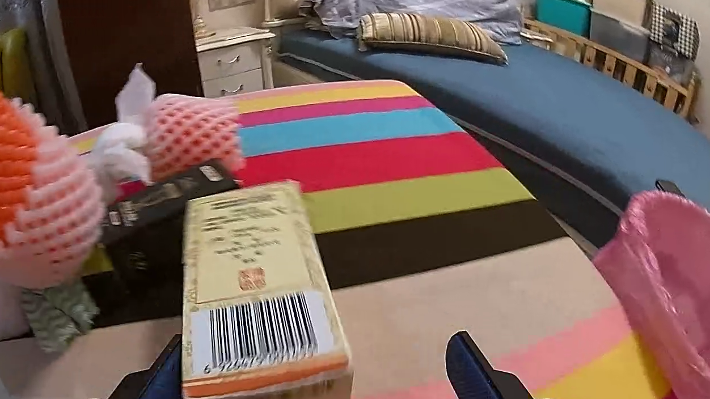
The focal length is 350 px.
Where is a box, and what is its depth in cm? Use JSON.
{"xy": [267, 354], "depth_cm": 9.5}
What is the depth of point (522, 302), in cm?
16.5
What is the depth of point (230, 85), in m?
1.46
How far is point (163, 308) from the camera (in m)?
0.17
